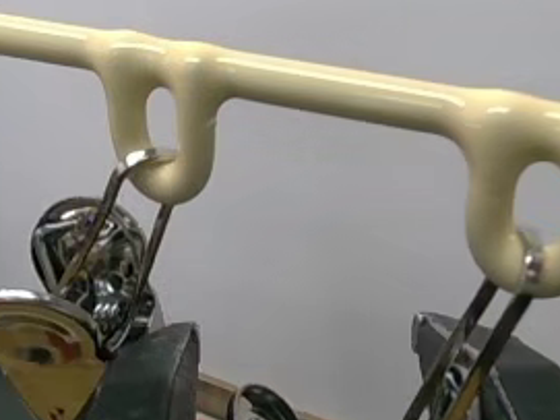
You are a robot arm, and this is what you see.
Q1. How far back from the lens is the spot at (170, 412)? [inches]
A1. 3.0 in.

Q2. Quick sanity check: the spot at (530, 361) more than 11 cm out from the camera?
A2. No.

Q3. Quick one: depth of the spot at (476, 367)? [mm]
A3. 85 mm.

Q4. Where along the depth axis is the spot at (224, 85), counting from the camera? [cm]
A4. 9.0 cm.

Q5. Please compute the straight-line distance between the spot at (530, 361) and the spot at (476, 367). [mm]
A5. 6 mm.

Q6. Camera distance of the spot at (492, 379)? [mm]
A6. 80 mm.

